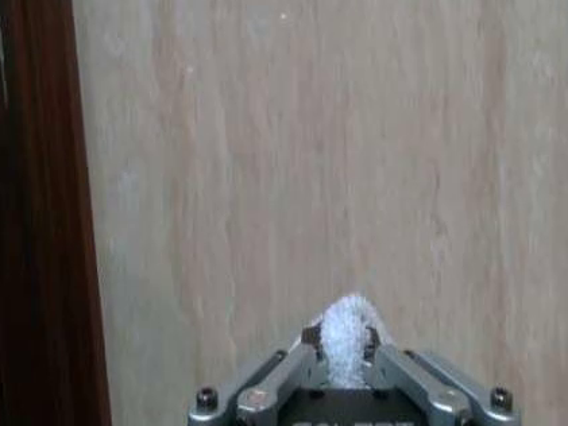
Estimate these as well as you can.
Looking at this photo, what's the depth of the wall tiles @ (339, 108)? Measure in millimeters. around 443 mm
Where along the depth axis is the point at (432, 143), counting from the camera? Measure in millimeters. around 443 mm
Give the depth of the point at (163, 313) relative to the camera. Measure in millimeters. around 469 mm
The point at (439, 379) closer than the point at (436, 51)? (Y/N) Y
